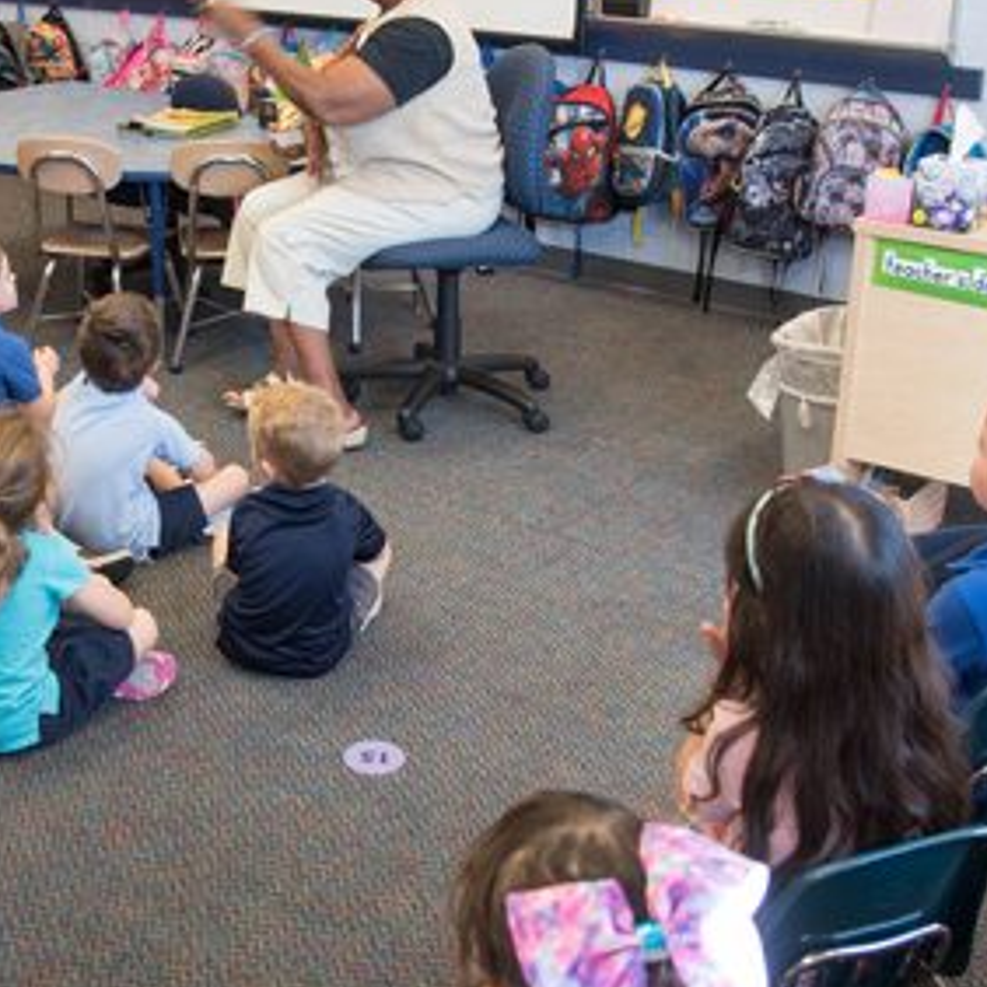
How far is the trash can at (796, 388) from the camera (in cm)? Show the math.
Endpoints: (809, 308), (792, 473)
Physical size ≈ 38.7 cm
Apparent size = √((809 - 792)² + (473 - 308)²) = 166 px
Focal length ≈ 1550 px
Distance = focal length × physical size / apparent size = 1550 × 38.7 / 166 = 361.4 cm
